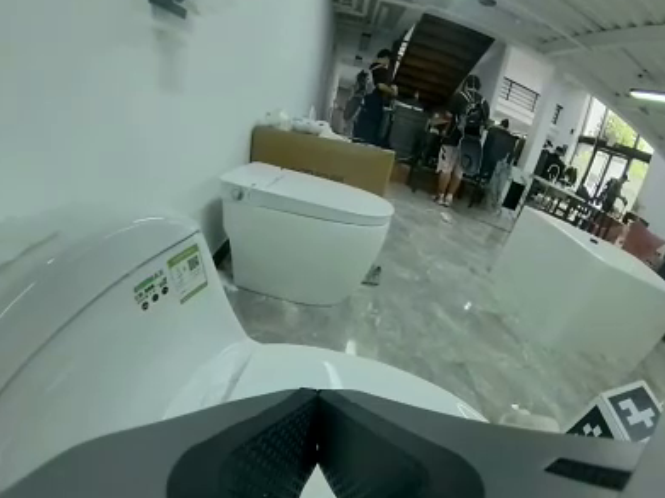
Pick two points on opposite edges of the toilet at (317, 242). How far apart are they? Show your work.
True size ≈ 63.7 cm
Edges: (223, 217), (374, 258)
Size in the image = √((374 - 223)² + (258 - 217)²) = 156 px
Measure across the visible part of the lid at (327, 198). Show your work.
True size ≈ 67.2 cm
Edges: (224, 176), (391, 213)
Size in the image = √((391 - 224)² + (213 - 176)²) = 171 px
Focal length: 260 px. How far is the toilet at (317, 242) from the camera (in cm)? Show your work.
Depth = focal length × true size / size in the image = 260 × 63.7 / 156 = 106.2 cm
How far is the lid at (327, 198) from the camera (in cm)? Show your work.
Depth = focal length × true size / size in the image = 260 × 67.2 / 171 = 102.2 cm
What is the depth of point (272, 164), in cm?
144.0
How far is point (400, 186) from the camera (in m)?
3.879
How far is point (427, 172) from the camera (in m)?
3.846
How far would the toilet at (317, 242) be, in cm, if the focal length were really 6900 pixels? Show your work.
Depth = focal length × true size / size in the image = 6900 × 63.7 / 156 = 2817.5 cm
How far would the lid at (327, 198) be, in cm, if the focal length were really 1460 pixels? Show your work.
Depth = focal length × true size / size in the image = 1460 × 67.2 / 171 = 573.8 cm
